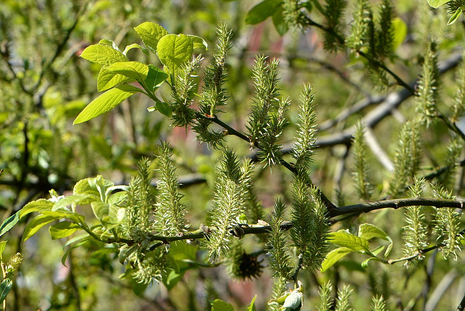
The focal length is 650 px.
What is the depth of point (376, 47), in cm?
50.2
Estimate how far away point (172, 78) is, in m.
0.382
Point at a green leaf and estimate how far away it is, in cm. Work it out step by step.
Pixel: (106, 102)
Edges: (73, 122), (134, 86)
Apparent size = sqrt((134 - 73)^2 + (122 - 86)^2) = 71 px
Actual size ≈ 4.2 cm
Depth = focal length * actual size / apparent size = 650 * 4.2 / 71 = 38.5 cm
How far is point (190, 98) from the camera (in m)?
0.371
